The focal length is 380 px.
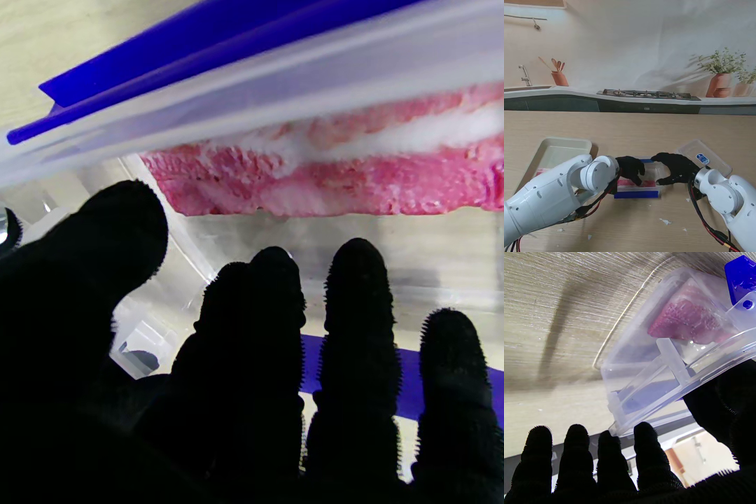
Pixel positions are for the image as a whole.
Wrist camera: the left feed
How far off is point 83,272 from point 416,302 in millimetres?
149

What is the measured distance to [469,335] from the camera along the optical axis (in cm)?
12.1

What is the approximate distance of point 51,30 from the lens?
14.8cm

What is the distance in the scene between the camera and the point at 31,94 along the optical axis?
0.180m

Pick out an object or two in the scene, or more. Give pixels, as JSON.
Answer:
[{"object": "bacon", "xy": [370, 175]}]

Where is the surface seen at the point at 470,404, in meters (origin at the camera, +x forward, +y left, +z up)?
(0.107, -0.058, -0.041)

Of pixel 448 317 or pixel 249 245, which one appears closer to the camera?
pixel 448 317

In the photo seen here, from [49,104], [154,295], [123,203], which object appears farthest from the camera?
[154,295]

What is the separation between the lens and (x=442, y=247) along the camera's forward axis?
0.149m

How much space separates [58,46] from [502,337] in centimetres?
22.3

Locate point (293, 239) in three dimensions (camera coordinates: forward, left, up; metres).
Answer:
(0.173, -0.018, 0.005)

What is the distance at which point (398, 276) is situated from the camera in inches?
6.59

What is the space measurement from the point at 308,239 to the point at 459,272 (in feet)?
0.191

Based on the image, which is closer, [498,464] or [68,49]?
[498,464]

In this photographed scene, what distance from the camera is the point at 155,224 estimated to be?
80mm

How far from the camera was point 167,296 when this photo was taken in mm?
254

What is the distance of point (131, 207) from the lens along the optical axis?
0.078m
